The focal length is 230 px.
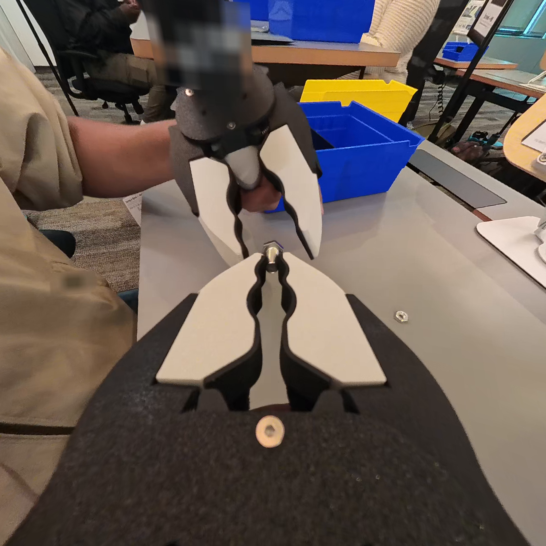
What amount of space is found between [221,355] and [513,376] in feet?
1.074

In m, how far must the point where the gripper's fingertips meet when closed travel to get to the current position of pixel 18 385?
0.237

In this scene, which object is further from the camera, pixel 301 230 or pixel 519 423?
pixel 519 423

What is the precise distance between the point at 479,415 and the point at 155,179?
0.453 meters

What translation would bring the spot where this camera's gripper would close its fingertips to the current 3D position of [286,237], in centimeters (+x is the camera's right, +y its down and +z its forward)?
(2.2, -4.6, 21.2)

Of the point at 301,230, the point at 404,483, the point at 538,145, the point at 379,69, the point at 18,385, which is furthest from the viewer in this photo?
the point at 379,69

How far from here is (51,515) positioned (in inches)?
1.62

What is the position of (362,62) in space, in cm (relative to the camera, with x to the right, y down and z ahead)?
(26.4, -62.2, 67.6)

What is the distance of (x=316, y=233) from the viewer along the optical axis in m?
0.153

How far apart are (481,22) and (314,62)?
2.540 feet

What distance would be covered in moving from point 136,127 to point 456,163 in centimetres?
69.9

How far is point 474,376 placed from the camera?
23.7cm

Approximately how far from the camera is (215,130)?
15.9 cm

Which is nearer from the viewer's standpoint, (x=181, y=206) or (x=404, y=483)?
(x=404, y=483)

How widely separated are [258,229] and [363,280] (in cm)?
17.4

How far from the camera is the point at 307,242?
0.152 m

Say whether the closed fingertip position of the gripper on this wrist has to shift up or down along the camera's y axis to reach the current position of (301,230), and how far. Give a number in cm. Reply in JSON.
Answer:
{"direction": "up", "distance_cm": 1.8}

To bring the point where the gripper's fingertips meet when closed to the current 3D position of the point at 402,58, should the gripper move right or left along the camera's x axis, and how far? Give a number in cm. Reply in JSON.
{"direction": "right", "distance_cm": 55.1}

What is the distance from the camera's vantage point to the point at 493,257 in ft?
1.173

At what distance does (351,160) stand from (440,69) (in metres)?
3.387

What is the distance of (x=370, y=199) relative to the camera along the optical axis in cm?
44.2

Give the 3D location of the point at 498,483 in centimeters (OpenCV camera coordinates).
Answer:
(18.1, 16.8, 18.3)

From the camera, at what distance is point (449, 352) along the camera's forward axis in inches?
9.93

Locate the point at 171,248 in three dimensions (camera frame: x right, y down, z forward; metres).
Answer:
(-0.143, -0.034, 0.322)

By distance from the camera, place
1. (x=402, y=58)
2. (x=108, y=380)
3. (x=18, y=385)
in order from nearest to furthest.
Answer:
(x=108, y=380) < (x=18, y=385) < (x=402, y=58)

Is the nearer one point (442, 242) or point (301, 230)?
point (301, 230)

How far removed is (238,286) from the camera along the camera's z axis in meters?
0.099
